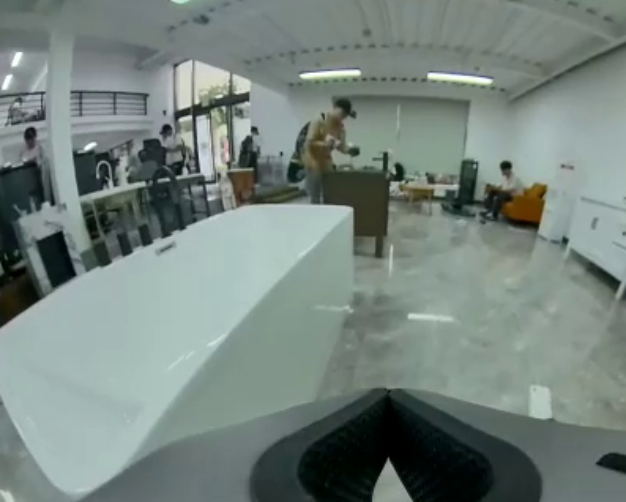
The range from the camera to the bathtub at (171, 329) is 43 cm.
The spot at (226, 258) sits 76 cm from the camera.
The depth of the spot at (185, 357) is 35 cm.
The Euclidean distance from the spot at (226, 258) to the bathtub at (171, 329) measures 35 cm.
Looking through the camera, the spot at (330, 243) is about 96 cm away.
